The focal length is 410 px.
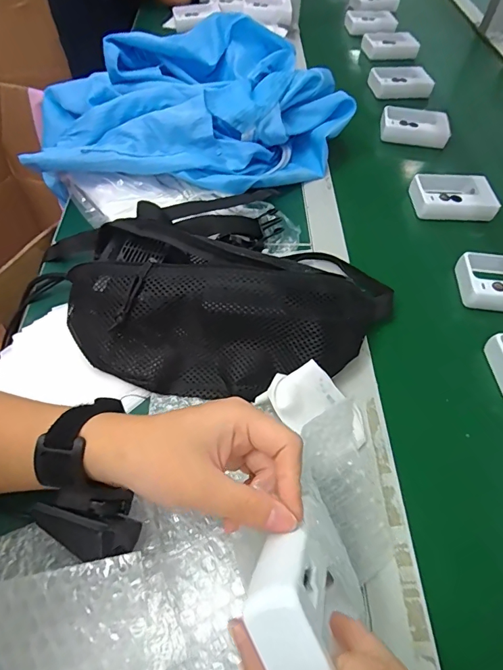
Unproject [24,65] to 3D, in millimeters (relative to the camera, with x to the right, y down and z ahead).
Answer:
(-700, -831, 1250)

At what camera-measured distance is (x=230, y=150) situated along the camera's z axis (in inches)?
19.59

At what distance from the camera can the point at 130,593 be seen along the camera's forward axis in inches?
8.82

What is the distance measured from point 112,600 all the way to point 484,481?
0.316 meters

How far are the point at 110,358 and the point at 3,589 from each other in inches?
6.77

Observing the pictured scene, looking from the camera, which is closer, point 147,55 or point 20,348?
point 20,348

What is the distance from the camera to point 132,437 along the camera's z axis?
23.1 cm

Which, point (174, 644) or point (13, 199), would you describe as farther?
point (13, 199)

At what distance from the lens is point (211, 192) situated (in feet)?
1.538

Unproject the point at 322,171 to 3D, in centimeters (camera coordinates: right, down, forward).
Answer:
(9.6, -22.2, 54.9)

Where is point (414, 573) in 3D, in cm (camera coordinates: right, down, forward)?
(11.5, 16.9, 28.6)

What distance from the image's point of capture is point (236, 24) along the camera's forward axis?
597 millimetres

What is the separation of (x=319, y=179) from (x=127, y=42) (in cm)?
30.1

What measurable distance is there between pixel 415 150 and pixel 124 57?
43.0 centimetres

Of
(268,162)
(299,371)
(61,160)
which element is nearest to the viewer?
(299,371)

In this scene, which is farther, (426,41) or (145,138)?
(426,41)

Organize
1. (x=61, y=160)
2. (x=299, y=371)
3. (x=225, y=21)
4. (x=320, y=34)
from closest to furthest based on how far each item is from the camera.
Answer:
(x=299, y=371)
(x=61, y=160)
(x=225, y=21)
(x=320, y=34)

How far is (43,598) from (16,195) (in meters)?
0.998

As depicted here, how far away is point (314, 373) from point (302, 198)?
28.2cm

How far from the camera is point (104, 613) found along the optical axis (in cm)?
22.1

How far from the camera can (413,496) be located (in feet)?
1.257

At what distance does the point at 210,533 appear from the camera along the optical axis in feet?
0.903

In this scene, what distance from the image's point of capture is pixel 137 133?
19.06 inches
